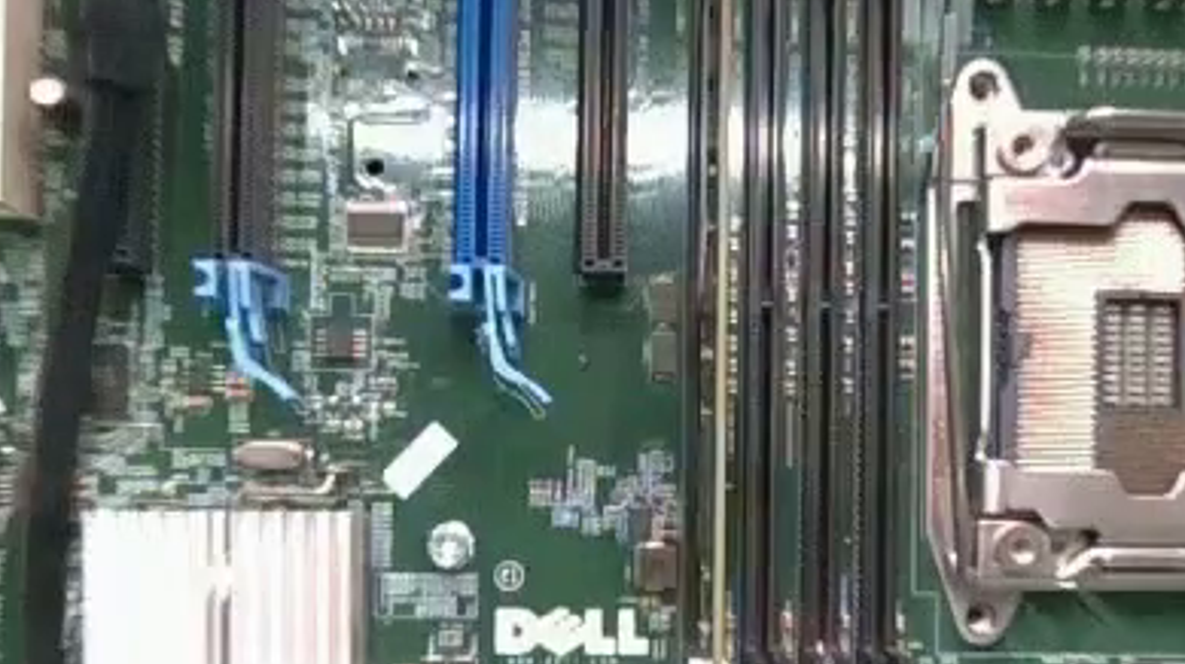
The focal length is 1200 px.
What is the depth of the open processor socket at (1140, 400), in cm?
21.0
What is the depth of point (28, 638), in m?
0.201
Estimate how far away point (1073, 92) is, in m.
0.214
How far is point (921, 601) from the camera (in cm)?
21.2
